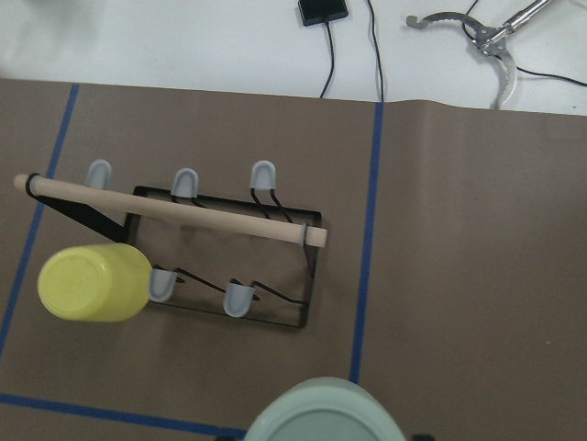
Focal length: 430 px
whether the spot at pixel (147, 206) is farther from the viewer than the spot at pixel (179, 164) -> No.
The spot at pixel (558, 182): more than 80 cm from the lens or not? -> No.
From this vantage point, how far off is the spot at pixel (92, 78) in cm? Just the number. -> 68.5
Are the camera and the spot at pixel (37, 333) separated by more than 110 cm? -> No.
What's the straight distance from the spot at pixel (37, 333) over to the spot at pixel (92, 78) in cm? Just the number. -> 41.1
Estimate depth: the spot at pixel (112, 139). Give it in cm. Just the number. -> 54.3
The spot at pixel (328, 401) is how far from the camera in cm? Just the number. -> 19.1
How far is the spot at pixel (112, 139) away from the spot at pixel (328, 401) in cm? Just the number. -> 46.9
